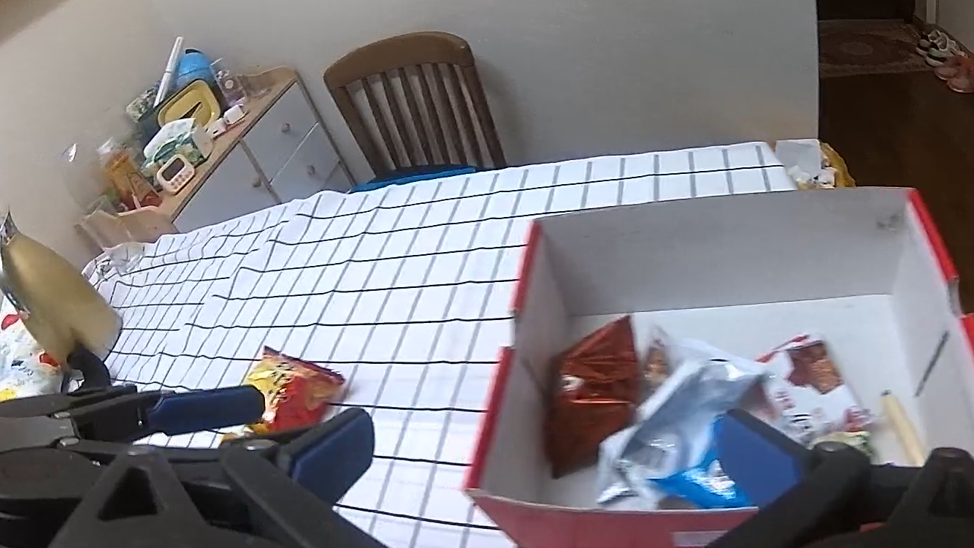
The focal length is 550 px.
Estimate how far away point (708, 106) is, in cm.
122.0
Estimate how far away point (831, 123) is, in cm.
179.4
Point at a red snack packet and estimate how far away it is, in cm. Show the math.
Position in the image: (597, 375)
Endpoints: (578, 468), (610, 323)
Size in pixels = sqrt((610 - 578)^2 + (468 - 323)^2) = 148 px
Physical size: about 10.0 cm
Distance = focal length * physical size / size in pixels = 550 * 10.0 / 148 = 37.2 cm
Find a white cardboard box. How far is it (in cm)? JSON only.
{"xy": [857, 269], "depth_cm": 36.5}
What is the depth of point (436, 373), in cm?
45.0
